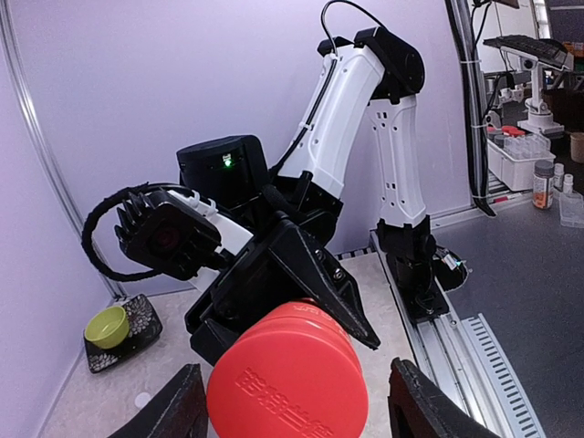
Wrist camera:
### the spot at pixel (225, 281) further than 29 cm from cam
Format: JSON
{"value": false}

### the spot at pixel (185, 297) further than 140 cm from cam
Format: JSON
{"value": false}

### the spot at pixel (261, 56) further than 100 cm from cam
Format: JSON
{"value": false}

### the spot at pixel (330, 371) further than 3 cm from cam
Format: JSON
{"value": true}

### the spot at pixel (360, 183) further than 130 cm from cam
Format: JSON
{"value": false}

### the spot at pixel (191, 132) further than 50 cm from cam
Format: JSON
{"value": true}

